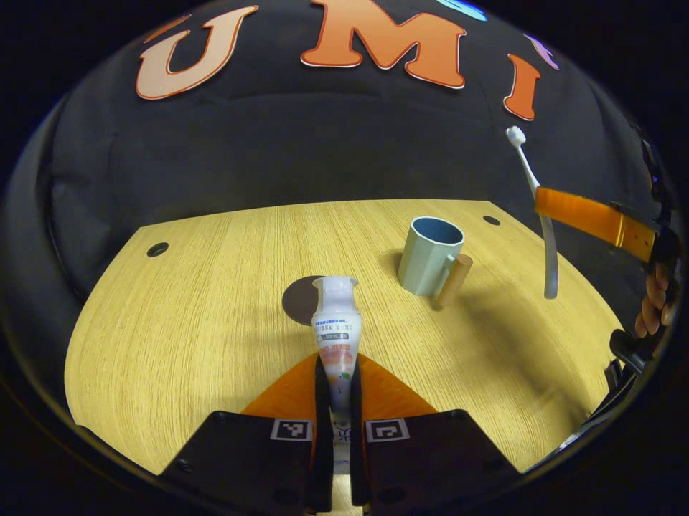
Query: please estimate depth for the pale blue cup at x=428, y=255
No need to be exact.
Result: 27 cm.
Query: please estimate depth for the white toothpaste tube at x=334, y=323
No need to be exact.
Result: 13 cm.
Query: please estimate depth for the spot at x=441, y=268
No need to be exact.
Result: 27 cm.
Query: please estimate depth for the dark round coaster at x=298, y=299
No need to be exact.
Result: 30 cm.
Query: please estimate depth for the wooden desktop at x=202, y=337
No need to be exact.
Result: 23 cm.
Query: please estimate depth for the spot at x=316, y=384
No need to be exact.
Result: 10 cm.
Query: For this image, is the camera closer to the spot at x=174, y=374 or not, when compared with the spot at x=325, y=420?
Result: No.
